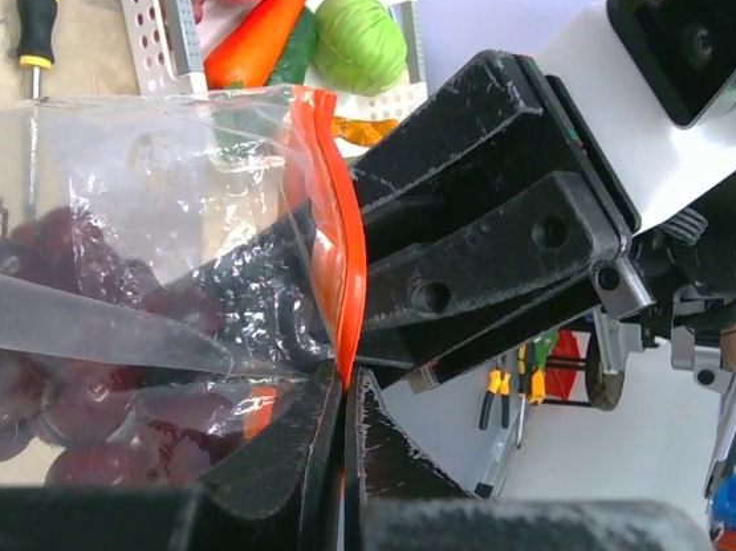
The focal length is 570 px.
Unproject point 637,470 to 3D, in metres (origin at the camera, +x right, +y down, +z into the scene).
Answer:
(1.118, 0.813, 2.343)

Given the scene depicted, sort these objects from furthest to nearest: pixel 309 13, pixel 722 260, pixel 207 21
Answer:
1. pixel 309 13
2. pixel 207 21
3. pixel 722 260

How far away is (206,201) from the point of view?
149 mm

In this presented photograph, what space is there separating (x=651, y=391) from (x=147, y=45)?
2637 mm

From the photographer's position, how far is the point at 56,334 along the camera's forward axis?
0.14m

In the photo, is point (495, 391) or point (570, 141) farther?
point (495, 391)

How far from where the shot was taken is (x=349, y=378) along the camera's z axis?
0.13m

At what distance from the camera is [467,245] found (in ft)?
0.47

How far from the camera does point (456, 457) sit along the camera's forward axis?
843mm

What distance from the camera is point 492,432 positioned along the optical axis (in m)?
0.94

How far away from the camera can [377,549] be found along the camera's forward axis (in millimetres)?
31

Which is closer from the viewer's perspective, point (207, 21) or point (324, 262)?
point (324, 262)

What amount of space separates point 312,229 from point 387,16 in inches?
17.60

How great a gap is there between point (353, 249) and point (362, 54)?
1.397 ft

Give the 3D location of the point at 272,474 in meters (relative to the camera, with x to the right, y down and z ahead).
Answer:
(-0.013, 0.027, 0.078)

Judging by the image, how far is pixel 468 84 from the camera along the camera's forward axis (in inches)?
5.90

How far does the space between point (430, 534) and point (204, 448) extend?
12.1 cm

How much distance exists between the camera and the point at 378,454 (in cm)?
8.6

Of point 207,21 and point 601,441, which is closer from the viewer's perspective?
point 207,21

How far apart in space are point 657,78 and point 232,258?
117 millimetres

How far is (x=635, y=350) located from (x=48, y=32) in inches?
56.18

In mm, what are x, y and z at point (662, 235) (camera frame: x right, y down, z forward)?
(104, -14, 201)

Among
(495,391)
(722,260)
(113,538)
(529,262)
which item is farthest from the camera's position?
(495,391)
